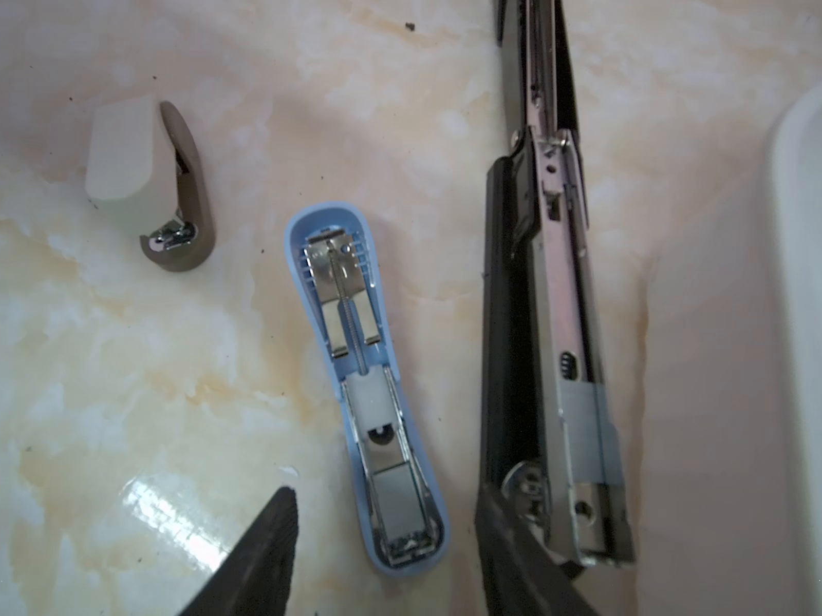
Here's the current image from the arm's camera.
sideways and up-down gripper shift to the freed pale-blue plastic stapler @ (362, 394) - Left 0.6 centimeters, up 1.1 centimeters
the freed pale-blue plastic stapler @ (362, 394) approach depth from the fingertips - 3.0 centimeters
